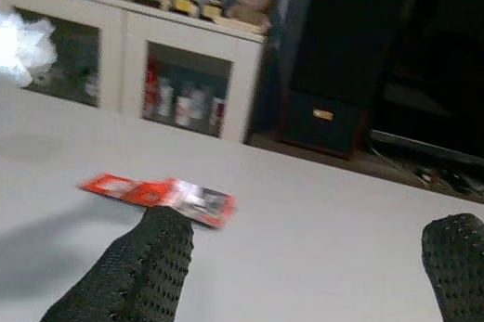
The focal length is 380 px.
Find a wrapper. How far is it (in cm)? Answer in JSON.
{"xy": [159, 191], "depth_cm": 38.7}
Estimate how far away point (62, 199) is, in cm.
34.3
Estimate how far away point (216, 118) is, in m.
1.094
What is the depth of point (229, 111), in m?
1.018
